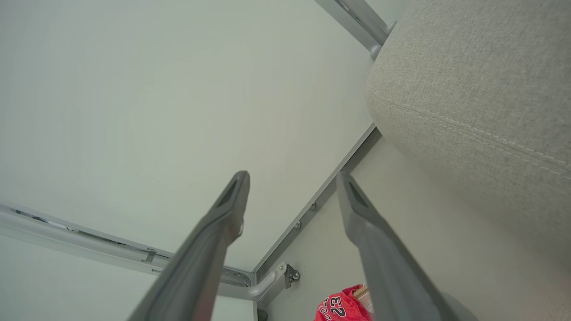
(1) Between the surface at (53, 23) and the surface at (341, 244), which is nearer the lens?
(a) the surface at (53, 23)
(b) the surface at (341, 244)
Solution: a
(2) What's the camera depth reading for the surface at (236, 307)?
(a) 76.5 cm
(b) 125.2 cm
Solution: a
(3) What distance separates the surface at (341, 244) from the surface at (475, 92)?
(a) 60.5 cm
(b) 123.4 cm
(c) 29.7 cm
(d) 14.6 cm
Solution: a
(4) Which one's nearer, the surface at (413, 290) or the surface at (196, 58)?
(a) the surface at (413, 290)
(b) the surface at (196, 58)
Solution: a
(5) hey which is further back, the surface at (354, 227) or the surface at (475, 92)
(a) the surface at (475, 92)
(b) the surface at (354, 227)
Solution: a
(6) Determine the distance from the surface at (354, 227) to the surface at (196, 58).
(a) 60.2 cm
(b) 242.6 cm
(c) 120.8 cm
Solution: a
